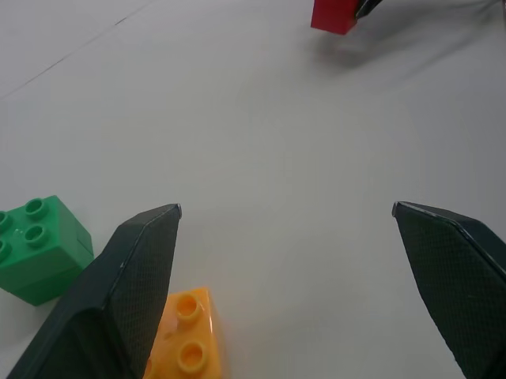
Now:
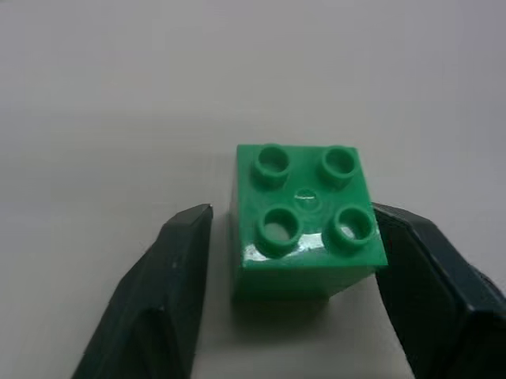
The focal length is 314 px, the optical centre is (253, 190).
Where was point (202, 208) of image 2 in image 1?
on the gripper
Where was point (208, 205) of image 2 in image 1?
on the gripper
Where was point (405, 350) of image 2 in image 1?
on the gripper
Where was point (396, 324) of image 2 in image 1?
on the gripper
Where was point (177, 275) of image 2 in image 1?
on the gripper
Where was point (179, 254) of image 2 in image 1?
on the gripper
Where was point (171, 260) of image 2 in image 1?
on the gripper
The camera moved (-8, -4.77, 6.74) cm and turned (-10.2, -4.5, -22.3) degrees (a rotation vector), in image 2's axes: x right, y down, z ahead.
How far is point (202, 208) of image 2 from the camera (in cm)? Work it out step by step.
Same point in image 1: it moves with the camera, so can't triangulate
Depth ≈ 9.1 cm
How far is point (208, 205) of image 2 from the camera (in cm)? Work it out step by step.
Same point in image 1: it moves with the camera, so can't triangulate
Depth ≈ 9.6 cm
